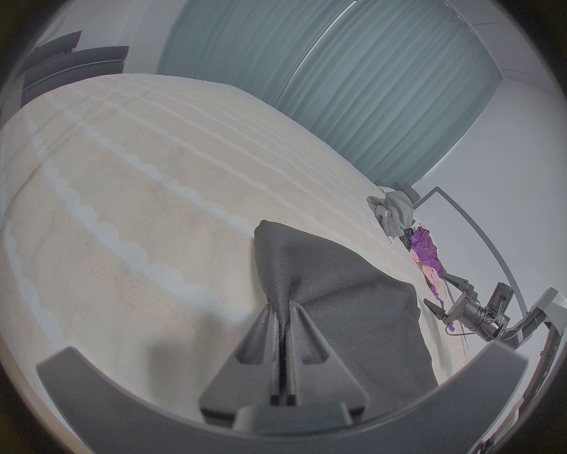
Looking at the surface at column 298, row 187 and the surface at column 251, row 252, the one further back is the surface at column 298, row 187.
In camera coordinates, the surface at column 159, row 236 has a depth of 3.8in.
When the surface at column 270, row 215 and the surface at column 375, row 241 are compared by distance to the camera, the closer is the surface at column 270, row 215.
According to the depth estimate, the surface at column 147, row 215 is 3.8in from the camera.
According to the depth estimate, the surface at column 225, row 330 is 3.3in from the camera.
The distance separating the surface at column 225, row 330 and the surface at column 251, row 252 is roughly 2.6in.
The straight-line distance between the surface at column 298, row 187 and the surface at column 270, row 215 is 4.4in.
